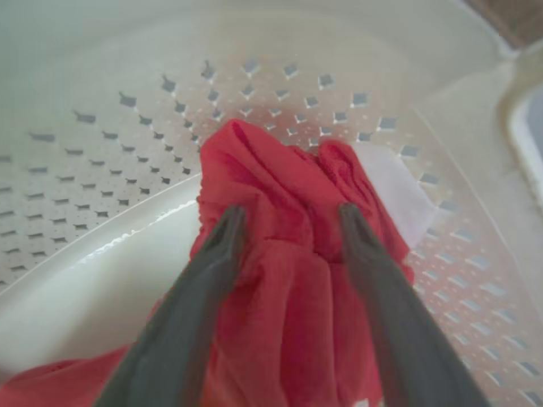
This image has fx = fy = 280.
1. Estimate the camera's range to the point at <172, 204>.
Depth: 19.0 cm.
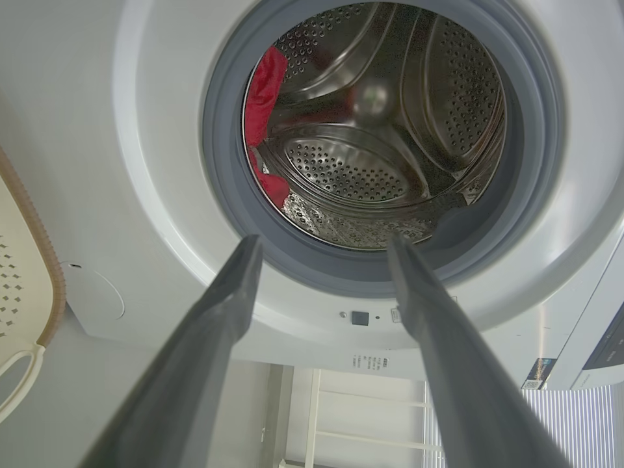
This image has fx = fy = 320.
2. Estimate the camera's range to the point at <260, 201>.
Depth: 44.2 cm.
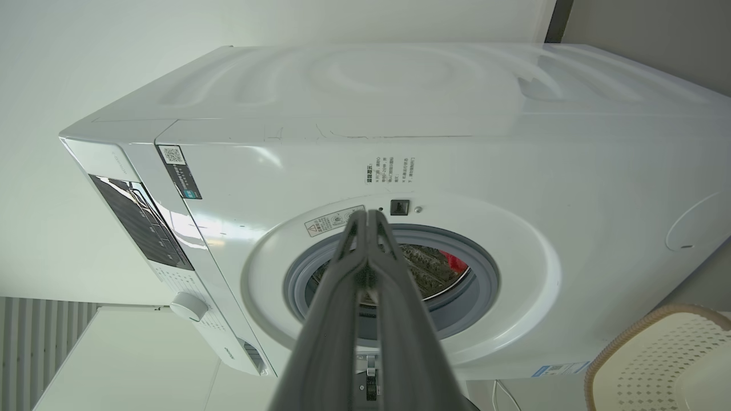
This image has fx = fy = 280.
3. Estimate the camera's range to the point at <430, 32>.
Depth: 73.9 cm.
